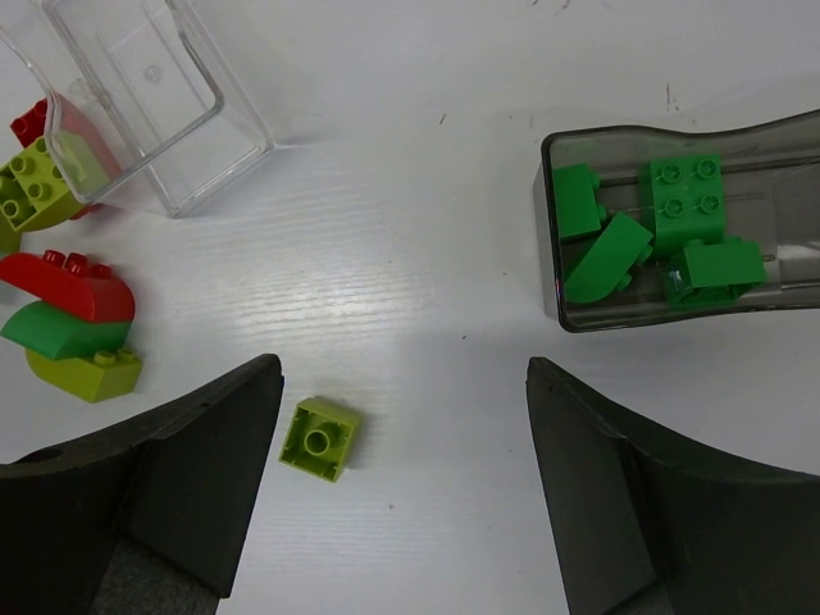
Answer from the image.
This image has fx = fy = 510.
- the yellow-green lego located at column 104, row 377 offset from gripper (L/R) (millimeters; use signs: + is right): -158
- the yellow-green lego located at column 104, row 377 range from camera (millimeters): 256
